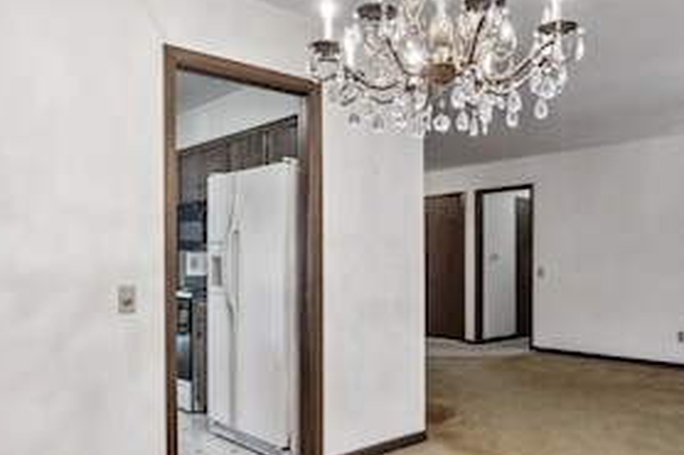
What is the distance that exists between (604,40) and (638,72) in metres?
0.80

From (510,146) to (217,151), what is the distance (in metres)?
3.66

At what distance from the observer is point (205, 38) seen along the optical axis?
2.98 meters

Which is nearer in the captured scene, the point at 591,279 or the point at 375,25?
the point at 375,25

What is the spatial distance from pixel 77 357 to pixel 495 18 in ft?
6.59

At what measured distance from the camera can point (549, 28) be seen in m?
1.75

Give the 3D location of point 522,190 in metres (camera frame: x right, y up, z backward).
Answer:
(2.37, 0.45, -7.99)

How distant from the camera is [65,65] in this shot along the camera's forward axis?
2.56m

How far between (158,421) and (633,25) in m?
3.24

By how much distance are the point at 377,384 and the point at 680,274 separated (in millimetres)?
4175

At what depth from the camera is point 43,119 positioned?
2490mm

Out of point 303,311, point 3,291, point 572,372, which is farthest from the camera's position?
point 572,372

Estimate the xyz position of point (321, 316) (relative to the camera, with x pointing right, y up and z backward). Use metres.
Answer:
(-0.10, -0.49, -3.31)

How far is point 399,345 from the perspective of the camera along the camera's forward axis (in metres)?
3.71

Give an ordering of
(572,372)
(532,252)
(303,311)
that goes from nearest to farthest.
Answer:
(303,311) < (572,372) < (532,252)

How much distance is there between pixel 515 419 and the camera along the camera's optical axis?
434 centimetres

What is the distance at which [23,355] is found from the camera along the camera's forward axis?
2376 millimetres

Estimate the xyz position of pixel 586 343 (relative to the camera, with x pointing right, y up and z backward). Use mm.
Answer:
(2823, -1348, -6910)

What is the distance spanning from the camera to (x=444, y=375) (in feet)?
19.7

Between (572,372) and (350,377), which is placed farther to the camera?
(572,372)

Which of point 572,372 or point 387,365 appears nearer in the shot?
point 387,365

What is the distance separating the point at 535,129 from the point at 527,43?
2.49 meters

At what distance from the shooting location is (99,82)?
2643 millimetres
